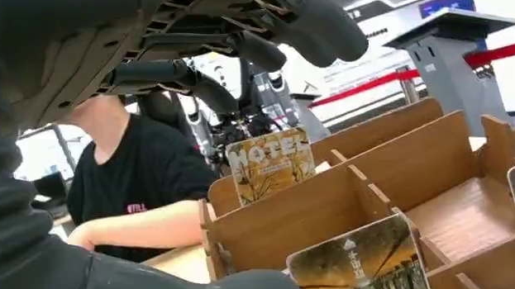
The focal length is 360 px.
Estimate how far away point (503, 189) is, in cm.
24.4
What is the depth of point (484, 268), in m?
0.16
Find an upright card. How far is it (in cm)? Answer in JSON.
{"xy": [269, 164], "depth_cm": 23.4}
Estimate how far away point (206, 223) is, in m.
0.22
